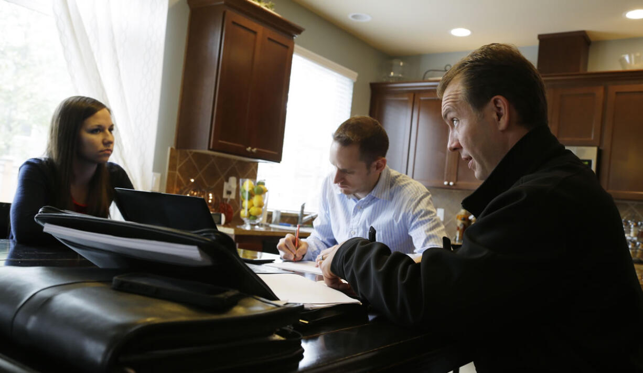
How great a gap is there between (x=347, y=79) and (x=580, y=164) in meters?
4.57

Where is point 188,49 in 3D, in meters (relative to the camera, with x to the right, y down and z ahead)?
(-0.97, -1.00, 3.76)

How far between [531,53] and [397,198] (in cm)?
390

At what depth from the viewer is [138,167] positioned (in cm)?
337

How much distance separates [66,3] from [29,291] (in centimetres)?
288

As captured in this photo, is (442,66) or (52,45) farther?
(442,66)

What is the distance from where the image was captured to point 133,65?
3.38 m

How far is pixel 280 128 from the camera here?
4.13m

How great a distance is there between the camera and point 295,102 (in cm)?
474

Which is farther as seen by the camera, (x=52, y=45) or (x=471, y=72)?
(x=52, y=45)

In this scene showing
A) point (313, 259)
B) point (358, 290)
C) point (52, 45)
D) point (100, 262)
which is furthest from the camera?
point (52, 45)

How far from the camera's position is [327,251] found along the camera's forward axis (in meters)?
1.33

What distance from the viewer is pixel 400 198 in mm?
2111

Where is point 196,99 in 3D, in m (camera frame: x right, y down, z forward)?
(-0.88, -0.61, 3.67)

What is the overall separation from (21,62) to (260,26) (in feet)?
5.36

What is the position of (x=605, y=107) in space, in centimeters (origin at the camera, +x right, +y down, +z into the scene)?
(253, -71, 461)

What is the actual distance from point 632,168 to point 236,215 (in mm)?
3397

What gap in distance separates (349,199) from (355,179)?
7.8 inches

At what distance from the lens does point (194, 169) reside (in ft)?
12.6

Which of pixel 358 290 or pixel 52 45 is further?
pixel 52 45

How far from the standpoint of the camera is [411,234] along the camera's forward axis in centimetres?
204

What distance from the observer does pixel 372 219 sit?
2188 millimetres

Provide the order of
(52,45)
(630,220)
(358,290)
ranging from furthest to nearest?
1. (630,220)
2. (52,45)
3. (358,290)
